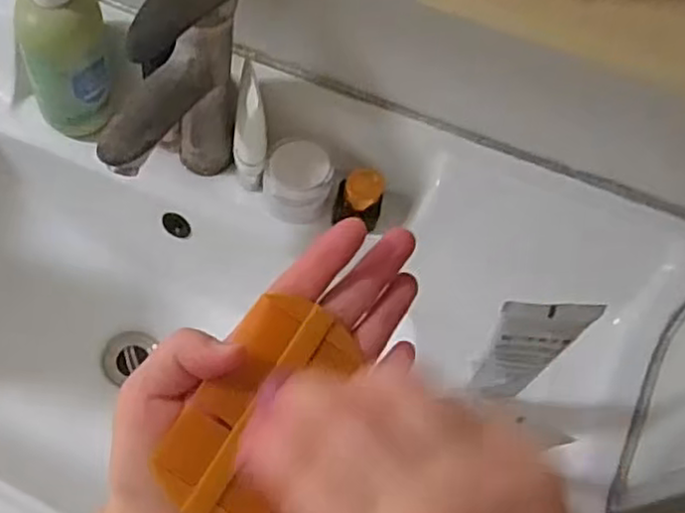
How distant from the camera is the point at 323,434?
231 mm

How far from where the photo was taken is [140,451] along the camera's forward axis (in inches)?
10.31

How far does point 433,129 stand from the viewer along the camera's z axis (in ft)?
1.92

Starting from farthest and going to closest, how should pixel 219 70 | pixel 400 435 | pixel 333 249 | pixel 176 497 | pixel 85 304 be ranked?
pixel 85 304 → pixel 219 70 → pixel 333 249 → pixel 176 497 → pixel 400 435

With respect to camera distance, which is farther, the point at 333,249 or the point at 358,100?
the point at 358,100

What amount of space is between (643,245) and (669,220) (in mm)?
23

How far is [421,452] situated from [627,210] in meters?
0.41

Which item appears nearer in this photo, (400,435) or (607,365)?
(400,435)

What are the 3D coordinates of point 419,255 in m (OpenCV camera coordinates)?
(0.059, 0.003, 0.598)

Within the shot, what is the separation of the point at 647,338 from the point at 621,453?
90 millimetres

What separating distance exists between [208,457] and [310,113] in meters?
0.38

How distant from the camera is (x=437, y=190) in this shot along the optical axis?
58.7 centimetres

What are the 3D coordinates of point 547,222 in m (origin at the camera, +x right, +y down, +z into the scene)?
(0.152, -0.021, 0.584)

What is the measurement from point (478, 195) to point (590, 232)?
0.283 ft

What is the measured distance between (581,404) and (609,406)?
18 millimetres

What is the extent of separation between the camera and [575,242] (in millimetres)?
579

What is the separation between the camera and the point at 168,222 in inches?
24.43

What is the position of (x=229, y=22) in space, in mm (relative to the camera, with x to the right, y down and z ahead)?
(-83, -162, 504)

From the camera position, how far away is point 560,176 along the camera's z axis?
22.62 inches

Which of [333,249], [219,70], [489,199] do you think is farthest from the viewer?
[489,199]

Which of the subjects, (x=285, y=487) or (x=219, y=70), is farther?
(x=219, y=70)

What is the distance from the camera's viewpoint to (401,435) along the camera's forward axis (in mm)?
223

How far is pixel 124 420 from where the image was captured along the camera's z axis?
26.5 centimetres
